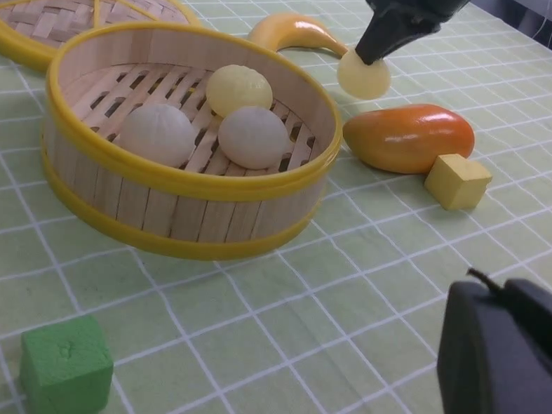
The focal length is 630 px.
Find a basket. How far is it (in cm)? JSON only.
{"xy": [207, 209], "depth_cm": 39.7}
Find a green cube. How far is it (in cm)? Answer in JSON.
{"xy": [67, 362], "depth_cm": 29.8}
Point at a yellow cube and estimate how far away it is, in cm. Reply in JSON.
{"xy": [457, 179], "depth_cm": 53.3}
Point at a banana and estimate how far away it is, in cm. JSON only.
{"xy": [286, 29], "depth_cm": 69.5}
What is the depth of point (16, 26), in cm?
56.4
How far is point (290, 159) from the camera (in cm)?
48.0
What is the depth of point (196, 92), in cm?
53.6
